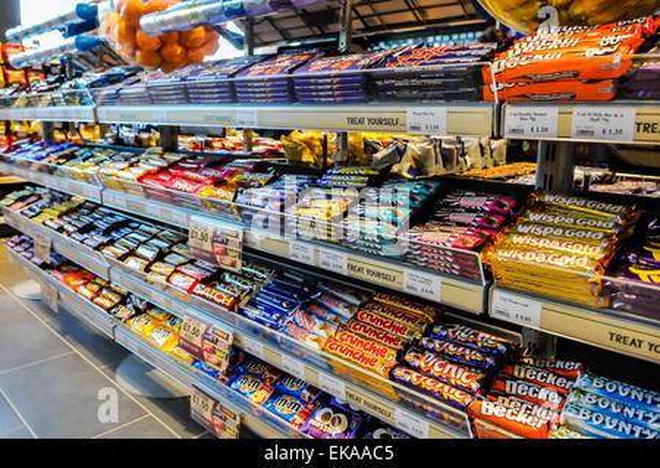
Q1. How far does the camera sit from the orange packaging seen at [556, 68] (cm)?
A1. 73.6 cm

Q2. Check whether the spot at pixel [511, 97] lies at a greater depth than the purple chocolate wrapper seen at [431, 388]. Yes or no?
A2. no

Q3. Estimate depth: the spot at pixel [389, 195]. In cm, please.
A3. 104.1 cm

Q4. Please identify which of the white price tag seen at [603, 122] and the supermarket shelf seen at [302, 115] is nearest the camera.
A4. the white price tag

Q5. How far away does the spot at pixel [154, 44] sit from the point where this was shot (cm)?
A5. 138.8 cm

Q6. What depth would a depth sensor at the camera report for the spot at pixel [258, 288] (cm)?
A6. 125.8 cm

